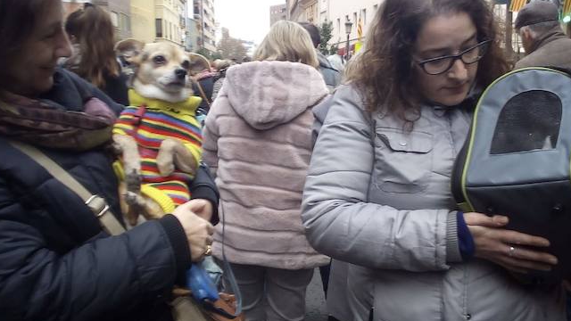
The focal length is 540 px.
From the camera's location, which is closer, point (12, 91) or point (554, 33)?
point (12, 91)

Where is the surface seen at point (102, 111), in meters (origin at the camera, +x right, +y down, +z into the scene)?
(-0.58, -0.15, 1.72)

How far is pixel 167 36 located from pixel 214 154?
52.5 metres

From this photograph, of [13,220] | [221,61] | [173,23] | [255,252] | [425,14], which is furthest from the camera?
[173,23]

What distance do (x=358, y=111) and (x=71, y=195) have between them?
932mm

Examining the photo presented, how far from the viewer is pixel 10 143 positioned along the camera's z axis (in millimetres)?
1377

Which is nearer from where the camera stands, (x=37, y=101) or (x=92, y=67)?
(x=37, y=101)

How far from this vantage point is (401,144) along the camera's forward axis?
1.70 metres

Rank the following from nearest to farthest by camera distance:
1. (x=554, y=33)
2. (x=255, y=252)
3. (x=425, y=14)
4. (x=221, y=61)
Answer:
1. (x=425, y=14)
2. (x=255, y=252)
3. (x=554, y=33)
4. (x=221, y=61)

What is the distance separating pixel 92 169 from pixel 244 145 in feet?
5.61

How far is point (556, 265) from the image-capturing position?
1.44 m

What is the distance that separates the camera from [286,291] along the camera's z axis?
334cm

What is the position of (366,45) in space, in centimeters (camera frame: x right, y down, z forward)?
(30, -43, 199)

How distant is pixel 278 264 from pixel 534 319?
1.77m

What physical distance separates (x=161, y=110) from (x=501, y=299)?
4.74 feet

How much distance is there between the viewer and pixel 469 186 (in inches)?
57.4

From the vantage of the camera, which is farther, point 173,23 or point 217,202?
point 173,23

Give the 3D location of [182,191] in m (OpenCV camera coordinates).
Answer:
(-0.37, 0.11, 1.95)

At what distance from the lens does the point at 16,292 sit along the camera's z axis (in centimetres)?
128

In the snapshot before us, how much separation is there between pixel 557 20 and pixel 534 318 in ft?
10.2

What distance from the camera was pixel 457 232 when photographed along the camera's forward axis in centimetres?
152

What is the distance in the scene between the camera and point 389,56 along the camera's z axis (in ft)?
6.00

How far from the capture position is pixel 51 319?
1326mm
